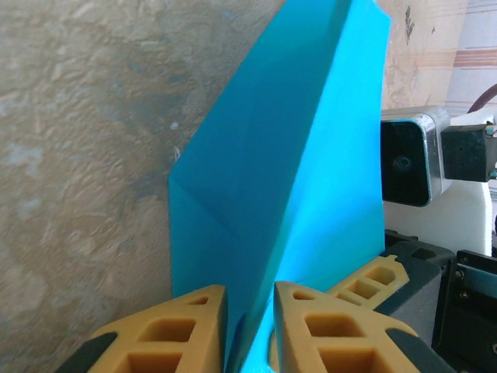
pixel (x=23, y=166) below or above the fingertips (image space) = above
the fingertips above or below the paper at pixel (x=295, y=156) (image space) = below
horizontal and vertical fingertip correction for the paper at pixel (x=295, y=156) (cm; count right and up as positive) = (1, 4)
